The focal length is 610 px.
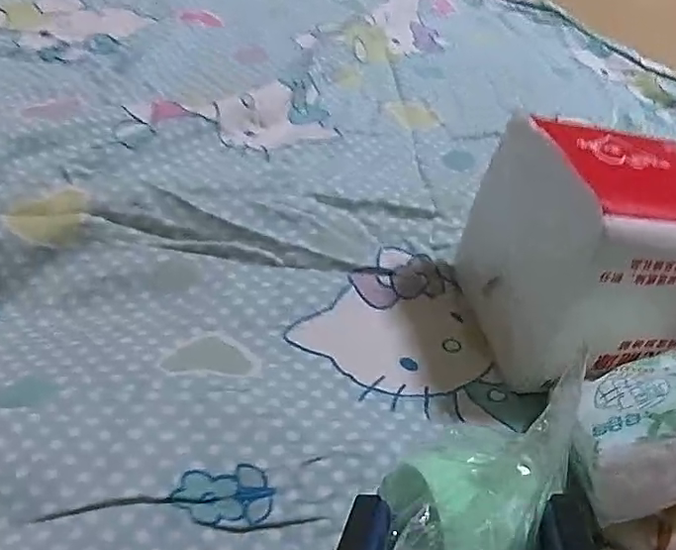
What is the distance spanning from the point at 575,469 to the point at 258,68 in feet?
0.924

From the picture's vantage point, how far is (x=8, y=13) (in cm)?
34.0

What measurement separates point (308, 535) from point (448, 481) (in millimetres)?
63

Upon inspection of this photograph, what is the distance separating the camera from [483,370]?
21.9 centimetres

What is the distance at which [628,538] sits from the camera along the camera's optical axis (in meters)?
0.142

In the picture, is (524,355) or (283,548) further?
(524,355)

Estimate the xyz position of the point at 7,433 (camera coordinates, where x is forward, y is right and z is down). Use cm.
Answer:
(15.6, -10.0, 4.1)

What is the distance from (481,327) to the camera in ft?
0.773

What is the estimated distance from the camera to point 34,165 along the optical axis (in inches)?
9.07

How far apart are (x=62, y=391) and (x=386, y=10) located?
369 mm

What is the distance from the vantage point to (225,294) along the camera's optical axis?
22.0 centimetres

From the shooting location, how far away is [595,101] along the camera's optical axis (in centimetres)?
42.1

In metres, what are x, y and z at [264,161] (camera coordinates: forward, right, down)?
(0.273, -0.034, -0.052)

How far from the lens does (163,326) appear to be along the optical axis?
0.670 ft

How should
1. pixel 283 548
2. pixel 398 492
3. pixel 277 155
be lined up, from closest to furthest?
pixel 398 492
pixel 283 548
pixel 277 155

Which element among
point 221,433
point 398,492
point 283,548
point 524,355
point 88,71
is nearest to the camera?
point 398,492

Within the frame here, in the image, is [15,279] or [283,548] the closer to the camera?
[283,548]

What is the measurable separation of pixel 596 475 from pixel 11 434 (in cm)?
16.5

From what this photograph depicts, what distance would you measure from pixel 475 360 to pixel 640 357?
64mm

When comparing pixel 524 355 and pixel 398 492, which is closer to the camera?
pixel 398 492

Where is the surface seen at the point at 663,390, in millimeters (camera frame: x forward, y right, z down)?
(159, 96, 33)

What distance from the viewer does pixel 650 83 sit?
18.57 inches
